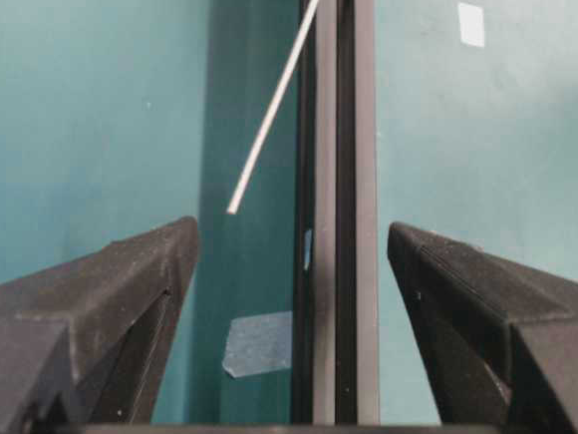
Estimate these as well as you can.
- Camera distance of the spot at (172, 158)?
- Its depth is about 0.209 m.
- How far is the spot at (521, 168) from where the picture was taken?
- About 0.249 m.
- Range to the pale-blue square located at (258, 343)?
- The camera is 0.203 m from the pale-blue square located at (258, 343).
